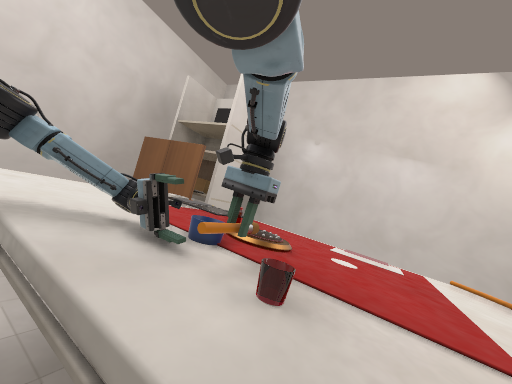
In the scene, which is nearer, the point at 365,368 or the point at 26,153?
the point at 365,368

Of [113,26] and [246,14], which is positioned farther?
[113,26]

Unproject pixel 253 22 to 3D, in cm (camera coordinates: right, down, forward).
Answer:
(-0.2, -12.9, 16.6)

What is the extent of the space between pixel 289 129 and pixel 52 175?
255.3 centimetres

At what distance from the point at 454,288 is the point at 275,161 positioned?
2206 millimetres

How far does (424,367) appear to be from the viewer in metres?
0.271

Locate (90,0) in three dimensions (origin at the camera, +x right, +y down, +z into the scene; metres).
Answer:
(-1.467, -1.698, 1.928)

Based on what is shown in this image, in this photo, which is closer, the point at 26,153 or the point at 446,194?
the point at 26,153

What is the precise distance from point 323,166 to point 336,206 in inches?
19.64

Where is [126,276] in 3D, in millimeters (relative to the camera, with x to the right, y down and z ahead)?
(-175, 114, 293)

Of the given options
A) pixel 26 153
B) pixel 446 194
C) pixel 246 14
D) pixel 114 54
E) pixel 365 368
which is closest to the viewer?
pixel 246 14

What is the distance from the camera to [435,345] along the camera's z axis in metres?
0.341

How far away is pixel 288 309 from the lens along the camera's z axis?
0.326 metres

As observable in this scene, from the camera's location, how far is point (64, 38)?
6.038ft

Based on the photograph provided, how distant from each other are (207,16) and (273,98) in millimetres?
132

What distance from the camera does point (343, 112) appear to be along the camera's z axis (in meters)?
2.582

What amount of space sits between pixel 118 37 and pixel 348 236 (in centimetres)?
311.0

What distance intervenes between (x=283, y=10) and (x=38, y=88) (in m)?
2.516

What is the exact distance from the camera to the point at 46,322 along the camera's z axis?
233 millimetres

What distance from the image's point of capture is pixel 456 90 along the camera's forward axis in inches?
82.55

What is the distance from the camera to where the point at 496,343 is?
0.403 metres

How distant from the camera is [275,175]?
2.875 m

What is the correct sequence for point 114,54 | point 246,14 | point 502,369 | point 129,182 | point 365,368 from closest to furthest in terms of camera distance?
point 246,14 → point 365,368 → point 502,369 → point 129,182 → point 114,54
